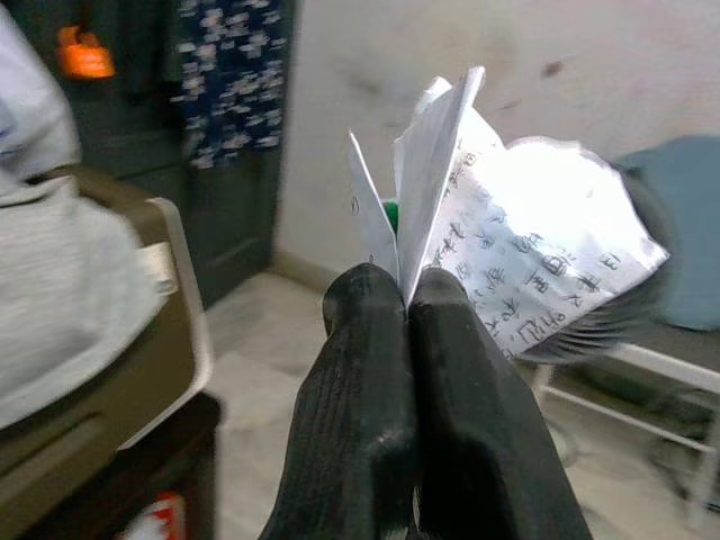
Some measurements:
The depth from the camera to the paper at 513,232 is 4.4 in.
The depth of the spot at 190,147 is 39.4 in.
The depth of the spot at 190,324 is 18.3 in.
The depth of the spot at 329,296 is 3.3 in.
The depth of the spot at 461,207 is 4.7 in.
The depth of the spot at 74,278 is 12.9 in.
